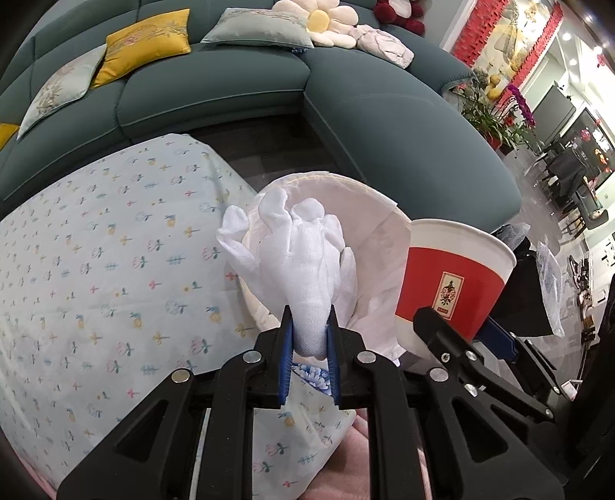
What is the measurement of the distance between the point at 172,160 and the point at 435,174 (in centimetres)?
57.0

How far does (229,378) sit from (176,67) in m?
0.914

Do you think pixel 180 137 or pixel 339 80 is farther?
pixel 339 80

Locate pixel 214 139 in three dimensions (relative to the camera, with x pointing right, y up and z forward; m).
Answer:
(-0.427, 0.504, 0.931)

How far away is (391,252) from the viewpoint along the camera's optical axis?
1.182 ft

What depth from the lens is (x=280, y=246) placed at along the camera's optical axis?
0.123 metres

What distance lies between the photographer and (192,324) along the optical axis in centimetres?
22.4

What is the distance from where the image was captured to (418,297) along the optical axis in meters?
0.140

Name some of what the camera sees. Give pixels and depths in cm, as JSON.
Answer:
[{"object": "limp white glove", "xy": [296, 265], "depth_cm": 11.6}]

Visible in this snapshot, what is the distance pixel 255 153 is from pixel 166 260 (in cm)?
82.3

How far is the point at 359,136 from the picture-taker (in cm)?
57.4

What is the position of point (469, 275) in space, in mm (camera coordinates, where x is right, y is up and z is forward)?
(98, -15, 120)

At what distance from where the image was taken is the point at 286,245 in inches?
4.84

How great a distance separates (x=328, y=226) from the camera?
0.150 m

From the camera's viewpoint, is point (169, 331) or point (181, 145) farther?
point (181, 145)

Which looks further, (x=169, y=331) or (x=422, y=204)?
(x=422, y=204)

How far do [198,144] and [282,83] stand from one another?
53.7cm

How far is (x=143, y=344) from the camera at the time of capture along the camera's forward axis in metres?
0.200
